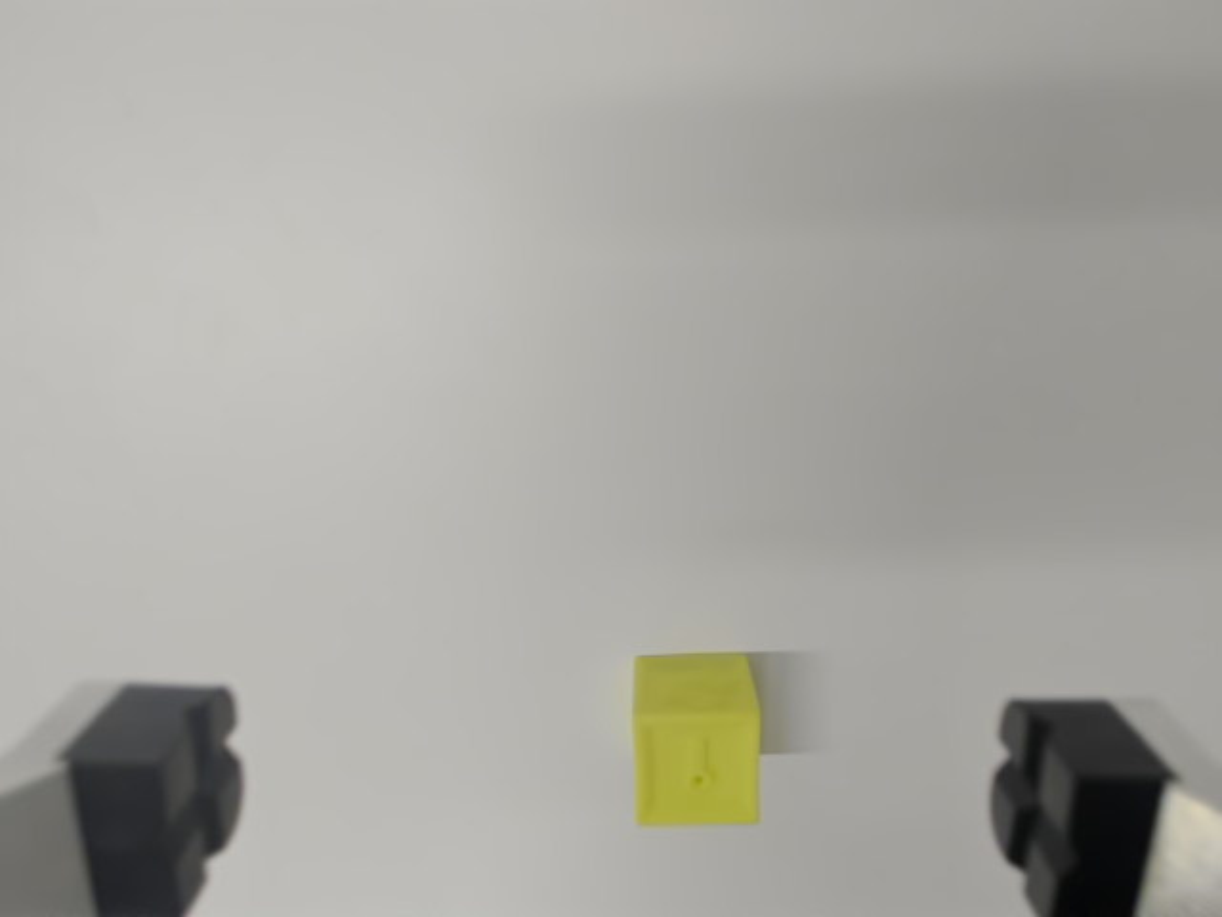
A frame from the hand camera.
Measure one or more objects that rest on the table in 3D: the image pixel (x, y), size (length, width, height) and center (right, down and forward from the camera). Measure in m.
yellow block: [695, 717]; [0.061, 0.052, 0.053]; [0.038, 0.124, 0.437] m

